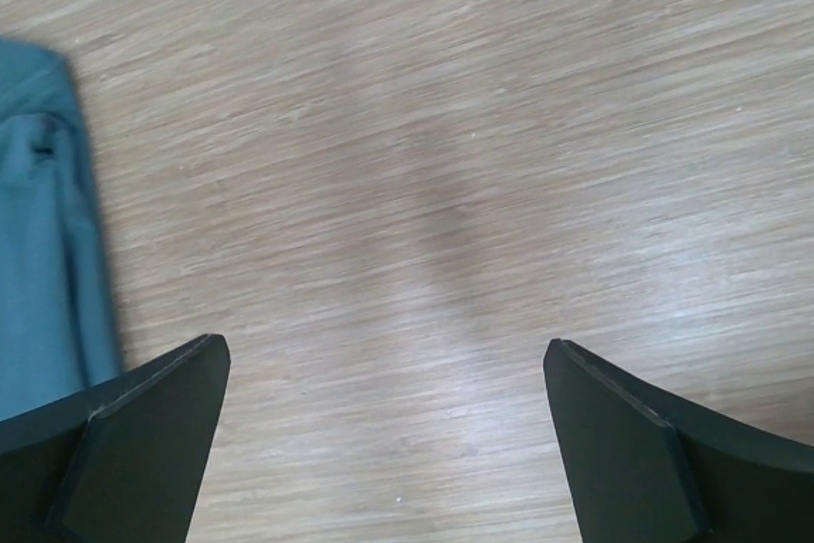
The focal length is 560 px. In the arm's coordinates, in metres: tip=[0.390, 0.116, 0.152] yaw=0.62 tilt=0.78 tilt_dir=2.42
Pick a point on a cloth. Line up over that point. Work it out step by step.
Cloth: pixel (26, 323)
Where the gripper would land: (445, 292)
Offset right in the image ≈ -0.222 m
Offset up in the image ≈ -0.021 m
Image right, in the arm's axes = (cos(yaw), sin(yaw)) = (cos(0.62), sin(0.62)) = (0.814, 0.581)
Image up, in the arm's axes = (-sin(yaw), cos(yaw)) = (-0.581, 0.814)
Move = offset right × image right + offset up × image up = -0.222 × (0.814, 0.581) + (-0.021) × (-0.581, 0.814) = (-0.169, -0.146) m
Target = tip + move = (0.390, 0.116) + (-0.169, -0.146) = (0.221, -0.030) m
Length of the move = √((-0.169)² + (-0.146)²) = 0.223 m
Lined up before moving (within 0.02 m)? 0.223 ≥ 0.02, so no
